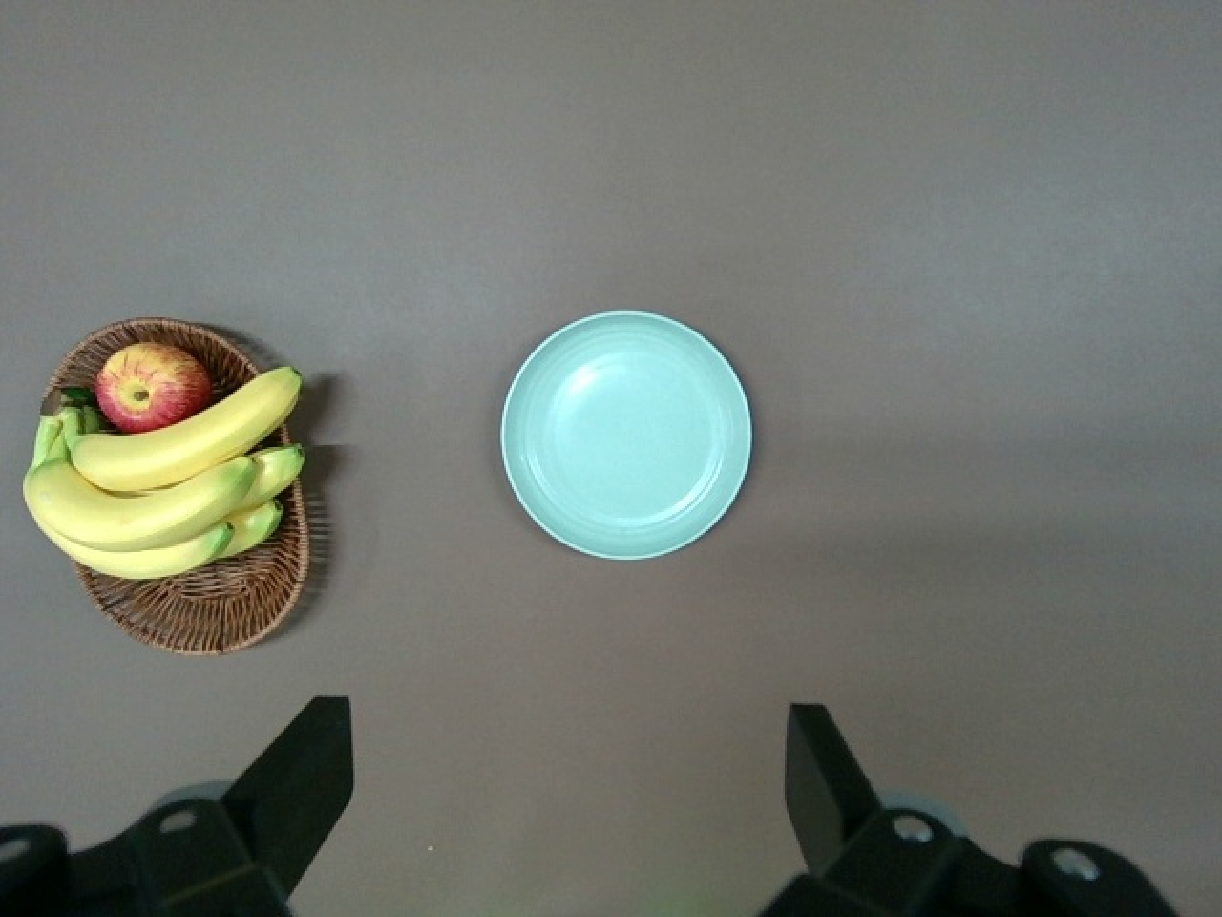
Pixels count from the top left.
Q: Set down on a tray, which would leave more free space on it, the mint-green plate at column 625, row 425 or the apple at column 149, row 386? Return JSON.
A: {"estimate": "the apple"}
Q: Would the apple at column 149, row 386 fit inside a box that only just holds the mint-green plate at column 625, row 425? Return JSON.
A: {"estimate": "yes"}
